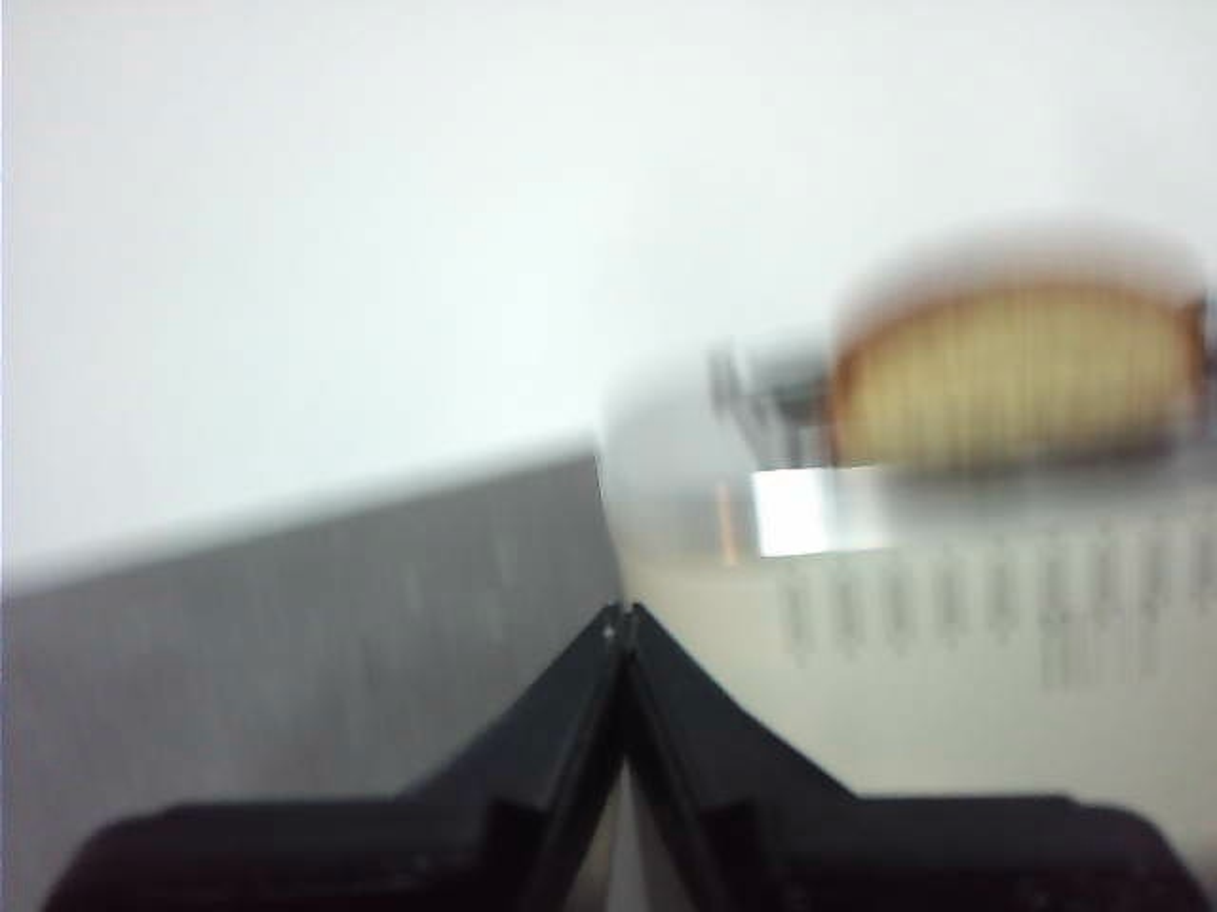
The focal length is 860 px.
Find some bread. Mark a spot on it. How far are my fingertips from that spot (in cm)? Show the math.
Where the fingertips would meet: pixel (622, 631), depth ~ 13.3 cm
Bread: pixel (982, 371), depth ~ 23.6 cm
Ahead = object depth - fingertip depth = 23.6 - 13.3 = 10.3 cm
Right of the fingertips ~ 9.8 cm
Down from the fingertips ~ -5.0 cm
Distance = sqrt(ahead**2 + right**2 + down**2) = sqrt(10.3**2 + 9.8**2 + (-5.0)**2) = 15.1 cm
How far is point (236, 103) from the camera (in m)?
0.63
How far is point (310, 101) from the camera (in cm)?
63.6
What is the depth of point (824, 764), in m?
0.24
